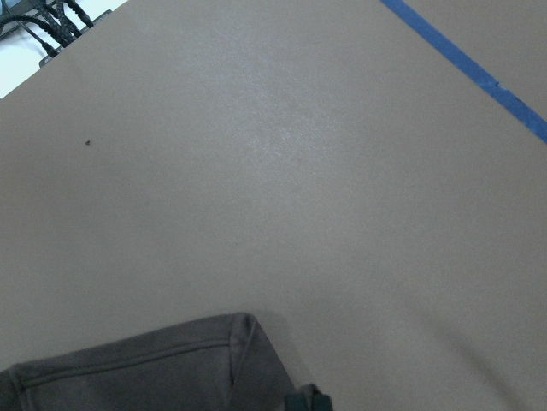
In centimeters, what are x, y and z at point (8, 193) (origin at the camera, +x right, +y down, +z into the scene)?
(-18.1, -0.7, 26.9)

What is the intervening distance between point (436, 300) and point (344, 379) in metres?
0.063

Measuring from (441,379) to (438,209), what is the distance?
0.089 metres

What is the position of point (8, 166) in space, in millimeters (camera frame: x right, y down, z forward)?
(-185, -26, 275)

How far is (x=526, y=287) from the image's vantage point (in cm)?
20.3

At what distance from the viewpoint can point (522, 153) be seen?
0.222 m

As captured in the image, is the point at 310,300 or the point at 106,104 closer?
the point at 310,300

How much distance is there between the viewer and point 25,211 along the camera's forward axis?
26.3 centimetres

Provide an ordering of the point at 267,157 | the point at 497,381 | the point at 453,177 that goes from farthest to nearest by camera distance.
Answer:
1. the point at 267,157
2. the point at 453,177
3. the point at 497,381

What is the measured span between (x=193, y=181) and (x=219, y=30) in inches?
4.43

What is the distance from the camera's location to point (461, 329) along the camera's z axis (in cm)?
20.3

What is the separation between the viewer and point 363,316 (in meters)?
0.212

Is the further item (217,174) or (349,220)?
(217,174)

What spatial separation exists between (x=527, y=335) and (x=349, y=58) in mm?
187

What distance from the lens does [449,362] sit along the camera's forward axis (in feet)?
0.655

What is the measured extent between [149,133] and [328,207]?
13.0cm

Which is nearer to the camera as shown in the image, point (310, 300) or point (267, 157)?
point (310, 300)

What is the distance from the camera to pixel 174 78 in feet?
0.896

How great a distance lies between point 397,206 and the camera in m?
0.225

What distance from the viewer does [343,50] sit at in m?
0.258

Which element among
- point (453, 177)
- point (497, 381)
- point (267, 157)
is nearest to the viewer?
point (497, 381)

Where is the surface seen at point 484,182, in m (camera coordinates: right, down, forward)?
(0.117, -0.012, 0.221)

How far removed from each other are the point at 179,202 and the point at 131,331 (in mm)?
81
